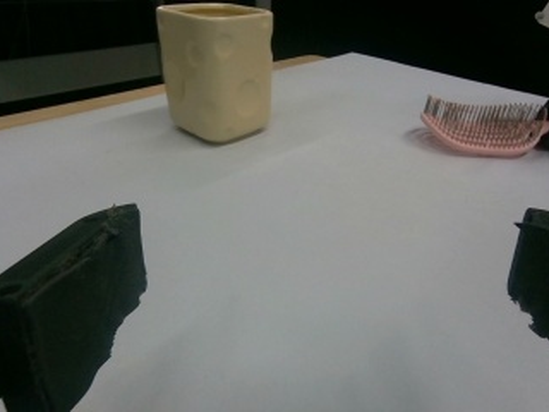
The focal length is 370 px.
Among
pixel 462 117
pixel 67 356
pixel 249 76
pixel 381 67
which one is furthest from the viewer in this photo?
pixel 381 67

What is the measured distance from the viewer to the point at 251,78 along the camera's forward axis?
0.338m

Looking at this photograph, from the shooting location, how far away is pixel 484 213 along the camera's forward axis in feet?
0.898

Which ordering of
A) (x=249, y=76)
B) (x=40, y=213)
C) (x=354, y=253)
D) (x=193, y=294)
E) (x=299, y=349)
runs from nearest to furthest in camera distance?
(x=299, y=349) < (x=193, y=294) < (x=354, y=253) < (x=40, y=213) < (x=249, y=76)

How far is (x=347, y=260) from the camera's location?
0.749ft

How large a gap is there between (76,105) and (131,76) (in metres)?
1.441

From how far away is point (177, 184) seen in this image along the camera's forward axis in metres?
0.294

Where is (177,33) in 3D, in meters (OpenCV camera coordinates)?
(-0.080, -0.143, 0.311)

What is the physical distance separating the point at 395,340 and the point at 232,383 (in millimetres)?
81

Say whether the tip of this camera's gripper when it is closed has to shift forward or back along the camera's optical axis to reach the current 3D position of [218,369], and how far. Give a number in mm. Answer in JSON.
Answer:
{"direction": "forward", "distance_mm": 53}

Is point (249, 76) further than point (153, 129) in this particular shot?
No

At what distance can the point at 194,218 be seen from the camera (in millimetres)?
258

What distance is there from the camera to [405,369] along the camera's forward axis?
0.549 feet

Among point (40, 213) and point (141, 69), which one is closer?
point (40, 213)

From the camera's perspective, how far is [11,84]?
146.2cm

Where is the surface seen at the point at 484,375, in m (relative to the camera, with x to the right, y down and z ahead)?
(0.097, 0.078, 0.165)

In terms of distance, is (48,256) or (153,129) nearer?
(48,256)

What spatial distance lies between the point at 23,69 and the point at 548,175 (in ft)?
5.697

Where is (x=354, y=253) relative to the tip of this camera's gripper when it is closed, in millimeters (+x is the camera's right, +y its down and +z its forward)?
(36, 22, 120)

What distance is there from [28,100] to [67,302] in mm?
1800

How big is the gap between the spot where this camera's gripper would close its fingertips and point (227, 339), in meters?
0.095

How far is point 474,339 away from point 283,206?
0.481 feet

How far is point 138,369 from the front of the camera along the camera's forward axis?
16.5 cm

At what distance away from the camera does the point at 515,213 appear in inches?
10.82

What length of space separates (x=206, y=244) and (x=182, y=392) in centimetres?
9.6

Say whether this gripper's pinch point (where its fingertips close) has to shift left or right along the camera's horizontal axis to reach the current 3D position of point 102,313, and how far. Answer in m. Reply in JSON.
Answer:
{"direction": "left", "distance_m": 0.048}

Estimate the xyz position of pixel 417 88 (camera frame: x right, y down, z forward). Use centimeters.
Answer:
(20.9, -17.1, 53.2)
